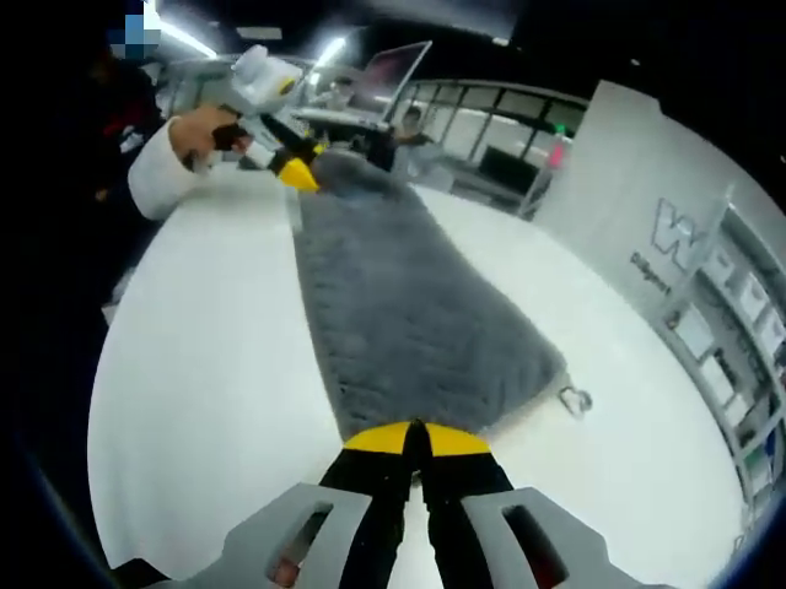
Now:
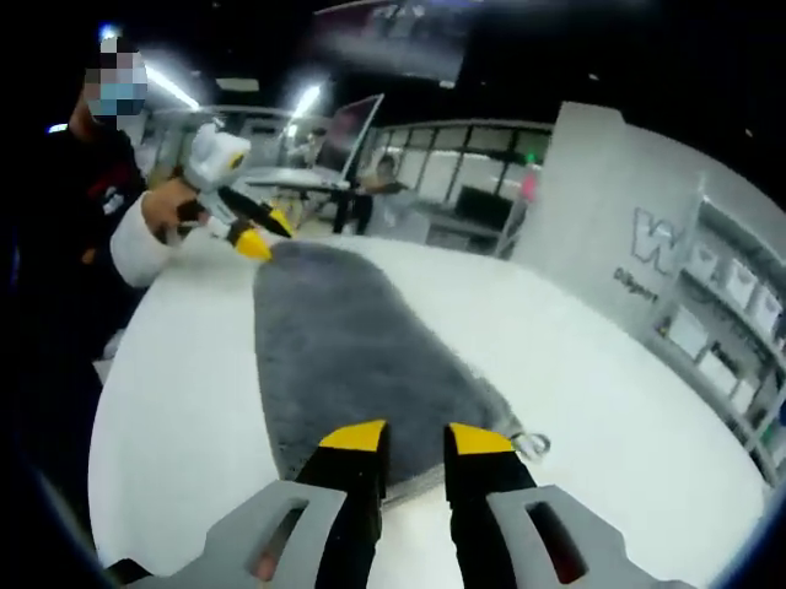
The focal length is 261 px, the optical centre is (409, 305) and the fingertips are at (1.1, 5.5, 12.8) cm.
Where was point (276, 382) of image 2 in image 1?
[333, 311]
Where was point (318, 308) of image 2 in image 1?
[372, 238]
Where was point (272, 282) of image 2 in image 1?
[324, 206]
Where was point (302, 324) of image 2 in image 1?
[357, 252]
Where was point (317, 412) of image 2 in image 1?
[381, 349]
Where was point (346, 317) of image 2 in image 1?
[400, 251]
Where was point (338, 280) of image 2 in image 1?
[390, 212]
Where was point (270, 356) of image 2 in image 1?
[323, 282]
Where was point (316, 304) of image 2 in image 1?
[369, 234]
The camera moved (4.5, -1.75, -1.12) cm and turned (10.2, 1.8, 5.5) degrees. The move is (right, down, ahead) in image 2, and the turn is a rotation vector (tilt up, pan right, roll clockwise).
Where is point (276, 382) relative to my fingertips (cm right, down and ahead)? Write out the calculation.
Same point in image 1: (333, 311)
Lens distortion: too large to triangulate
Depth by eye ~ 17.5 cm
Right of the camera ~ -10.1 cm
Down from the camera ~ 5.9 cm
Offset = (right, down, depth) - fingertips = (-10.1, 5.9, 17.5) - (1.1, 5.5, 12.8) = (-11.2, 0.4, 4.7) cm
If I closed now, would that point be between the fingertips? no
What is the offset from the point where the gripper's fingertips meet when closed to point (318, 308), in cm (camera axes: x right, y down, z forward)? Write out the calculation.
Same point in image 1: (372, 238)
Lens distortion: small
With the camera's turn undone = (372, 238) rotated by (-10.2, -1.8, -5.5) degrees = (361, 290)
Shift in x = 361 - 318 = 43 px
Pixels from centre = 361 - 409 = -48 px
Depth = (focal length * move right - pixels from centre * move ahead) / shift = (261 * 4.5 - (-48) * (-1.12)) / 43 = (1174.5 - 53.76) / 43 = 1120.74 / 43 = 26.1 cm
Right of the camera ~ -9.4 cm
Down from the camera ~ 0.3 cm
Offset = (right, down, depth) - fingertips = (-9.4, 0.3, 26.1) - (1.1, 5.5, 12.8) = (-10.5, -5.2, 13.3) cm
If I closed now, would that point be between the fingertips? no
